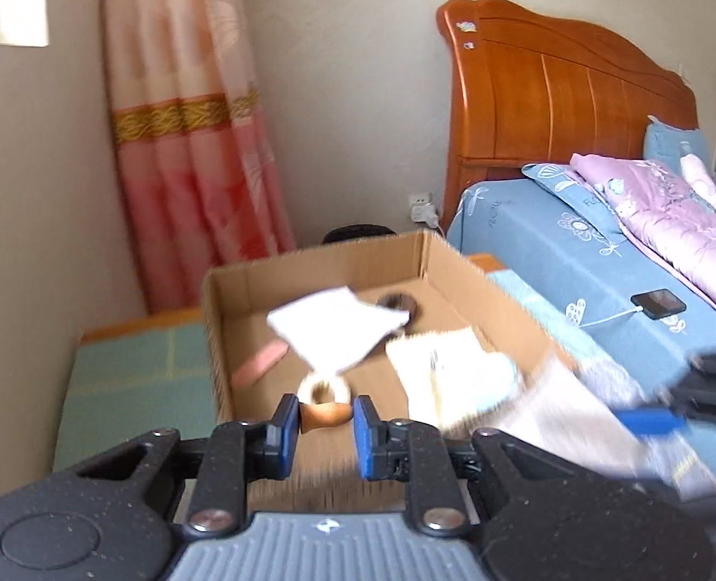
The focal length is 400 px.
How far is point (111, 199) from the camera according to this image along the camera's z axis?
1.962 ft

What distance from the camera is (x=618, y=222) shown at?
0.90m

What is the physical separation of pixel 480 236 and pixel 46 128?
106.8 cm

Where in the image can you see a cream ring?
(324, 392)

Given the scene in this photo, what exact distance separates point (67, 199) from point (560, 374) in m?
0.55

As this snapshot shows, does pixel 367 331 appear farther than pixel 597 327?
No

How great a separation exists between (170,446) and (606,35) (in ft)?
6.10

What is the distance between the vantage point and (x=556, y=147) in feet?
3.93

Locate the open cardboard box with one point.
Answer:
(221, 326)

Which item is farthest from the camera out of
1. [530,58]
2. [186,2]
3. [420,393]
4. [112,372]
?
[530,58]

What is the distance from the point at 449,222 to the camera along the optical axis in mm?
1284

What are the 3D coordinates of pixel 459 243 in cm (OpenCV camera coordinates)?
(32.1, -15.1, 122.4)

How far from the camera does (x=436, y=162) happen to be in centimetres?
131.5

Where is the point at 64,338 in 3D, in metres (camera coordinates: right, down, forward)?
(-0.323, 0.050, 0.348)

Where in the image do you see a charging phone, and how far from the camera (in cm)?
(659,304), 64.2 cm

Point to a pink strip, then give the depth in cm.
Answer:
(261, 360), 34.4 cm

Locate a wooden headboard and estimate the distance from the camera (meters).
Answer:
(545, 103), 1.124 meters

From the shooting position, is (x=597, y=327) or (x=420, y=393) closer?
(x=420, y=393)

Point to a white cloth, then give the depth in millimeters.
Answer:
[338, 331], 365 millimeters

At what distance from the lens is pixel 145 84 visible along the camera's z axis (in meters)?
0.58

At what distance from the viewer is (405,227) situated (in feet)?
4.63

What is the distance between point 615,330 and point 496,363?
57.5 cm

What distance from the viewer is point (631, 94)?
123.2cm
